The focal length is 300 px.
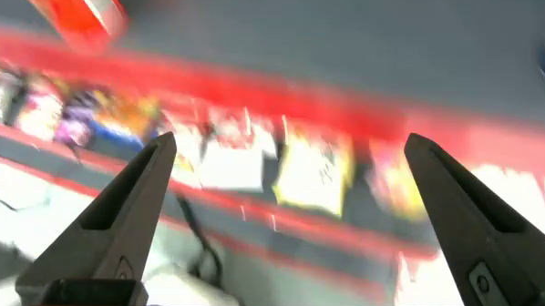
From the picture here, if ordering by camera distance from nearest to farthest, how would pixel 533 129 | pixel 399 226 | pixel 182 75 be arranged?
pixel 533 129, pixel 182 75, pixel 399 226

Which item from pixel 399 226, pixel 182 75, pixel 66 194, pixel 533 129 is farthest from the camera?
pixel 66 194

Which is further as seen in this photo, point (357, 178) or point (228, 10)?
point (357, 178)

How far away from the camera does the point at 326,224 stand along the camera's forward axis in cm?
60.2

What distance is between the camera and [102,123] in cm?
72.5

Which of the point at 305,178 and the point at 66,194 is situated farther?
the point at 66,194

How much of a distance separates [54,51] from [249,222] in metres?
0.801

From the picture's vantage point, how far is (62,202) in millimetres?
1165

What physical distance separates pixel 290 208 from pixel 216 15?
0.428 m

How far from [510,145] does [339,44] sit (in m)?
0.142

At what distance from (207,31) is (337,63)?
0.381 ft

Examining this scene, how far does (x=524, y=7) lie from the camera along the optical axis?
0.765 feet

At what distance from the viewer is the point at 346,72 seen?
222 millimetres

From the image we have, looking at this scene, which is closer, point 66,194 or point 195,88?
point 195,88

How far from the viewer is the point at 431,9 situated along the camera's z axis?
242mm

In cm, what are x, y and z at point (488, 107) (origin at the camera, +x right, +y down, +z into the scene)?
(14.4, -3.0, 20.4)

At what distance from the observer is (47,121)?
0.752 metres

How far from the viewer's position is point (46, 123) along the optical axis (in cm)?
75.2

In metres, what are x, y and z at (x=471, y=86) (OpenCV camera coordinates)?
(0.134, -0.044, 0.206)

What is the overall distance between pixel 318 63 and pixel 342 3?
0.070 meters

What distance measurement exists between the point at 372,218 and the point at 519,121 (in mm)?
408

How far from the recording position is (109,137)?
0.717 meters

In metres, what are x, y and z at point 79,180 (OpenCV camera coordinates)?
(-0.731, 0.106, 1.128)
